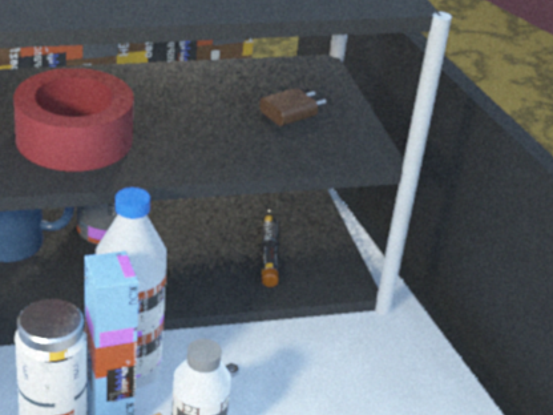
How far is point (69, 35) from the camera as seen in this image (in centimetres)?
90.4

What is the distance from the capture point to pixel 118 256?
3.057ft

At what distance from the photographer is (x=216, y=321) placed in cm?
113.6

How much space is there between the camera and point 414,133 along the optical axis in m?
1.05

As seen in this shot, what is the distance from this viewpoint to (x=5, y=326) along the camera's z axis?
1.08 meters

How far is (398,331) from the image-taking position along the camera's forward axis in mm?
1162

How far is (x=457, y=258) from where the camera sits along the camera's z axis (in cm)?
119.9

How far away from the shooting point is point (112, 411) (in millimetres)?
986
